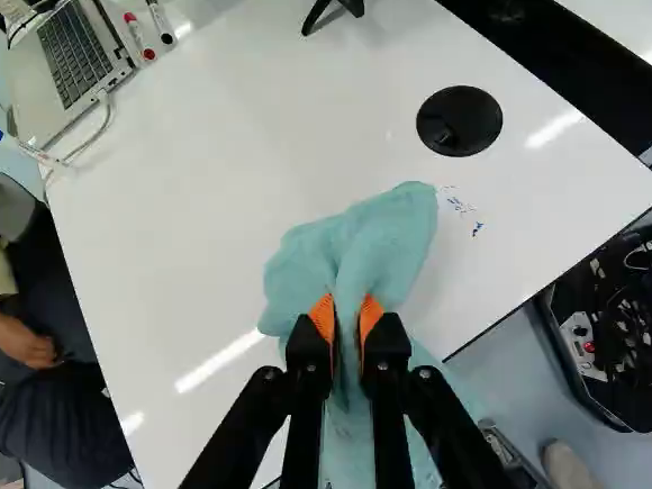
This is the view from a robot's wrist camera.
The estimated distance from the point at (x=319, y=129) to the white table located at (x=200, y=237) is 191 millimeters.
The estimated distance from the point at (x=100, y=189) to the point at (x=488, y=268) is 492 millimeters.
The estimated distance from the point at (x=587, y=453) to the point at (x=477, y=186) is 1029 millimeters.
